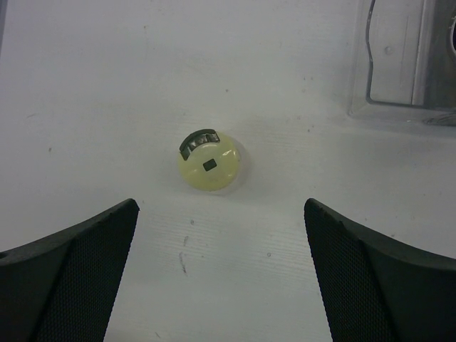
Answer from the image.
1. fingertips to the yellow-green-capped bottle at column 208, row 159, forward component along the approach axis only (centimeters)? Number only.
6.4
